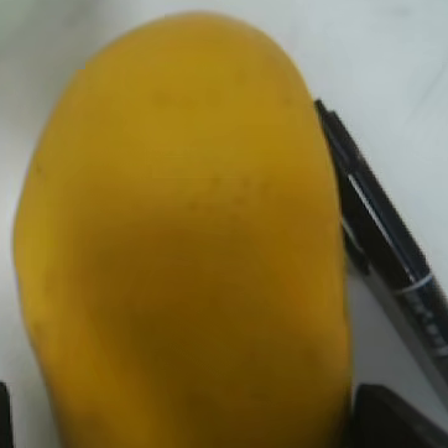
<question>The black pen at x=383, y=249 — how far ahead of the fingertips along the approach axis?</question>
<answer>Only counting the approach direction, the black pen at x=383, y=249 is forward of the fingertip plane by 4.0 cm.</answer>
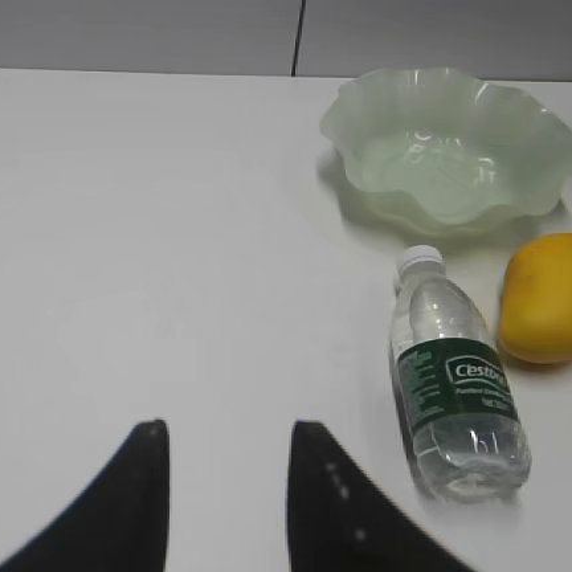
<question>The mango at x=555, y=277 — how far ahead of the fingertips along the approach axis?</question>
<answer>Only counting the approach direction, the mango at x=555, y=277 is forward of the fingertip plane by 31.4 cm.</answer>
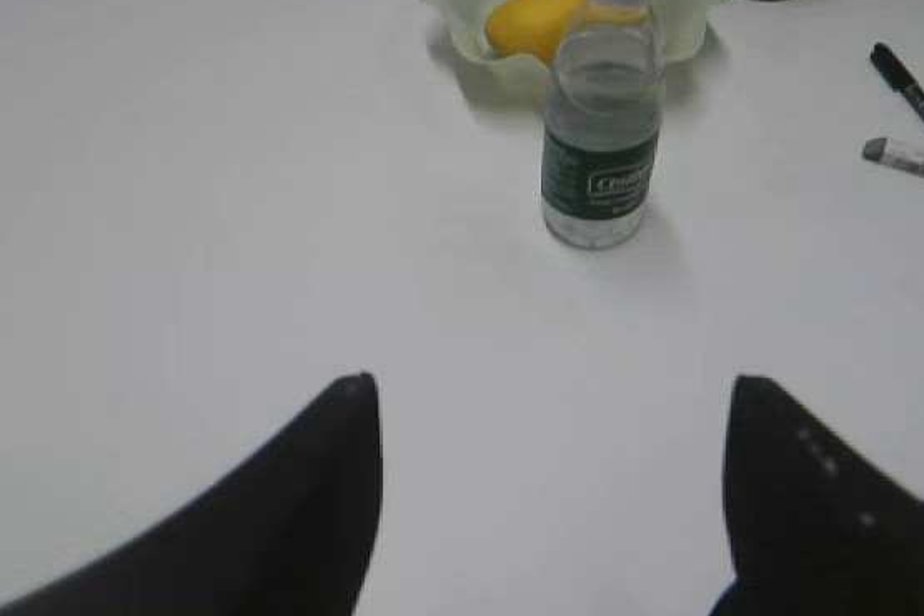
<question>The bottle at x=605, y=115 — how far ahead of the fingertips along the approach axis?</question>
<answer>Only counting the approach direction, the bottle at x=605, y=115 is forward of the fingertip plane by 28.4 cm.</answer>
